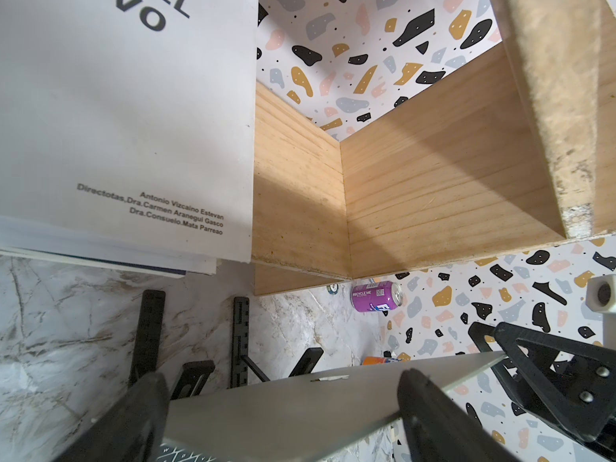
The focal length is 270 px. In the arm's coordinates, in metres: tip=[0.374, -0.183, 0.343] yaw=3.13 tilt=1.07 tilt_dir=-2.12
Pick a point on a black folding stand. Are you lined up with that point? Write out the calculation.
Black folding stand: at (239, 328)
Spot straight below the gripper: (96, 361)
Gap right in the picture ≈ 0.191 m
Gap up in the picture ≈ 0.041 m
Picture right, in the arm's axes = (cos(yaw), sin(yaw)) = (cos(3.13), sin(3.13)) = (-1.000, 0.012)
Picture up, in the arm's axes = (-sin(yaw), cos(yaw)) = (-0.012, -1.000)
Move = gap right × picture right + gap up × picture up = 0.191 × (-1.000, 0.012) + 0.041 × (-0.012, -1.000) = (-0.191, -0.039) m
New position = tip + move = (0.374, -0.183) + (-0.191, -0.039) = (0.183, -0.222) m
Length of the move = √((-0.191)² + (-0.039)²) = 0.195 m
Lined up (within 0.02 m)? 0.195 ≥ 0.02, so no
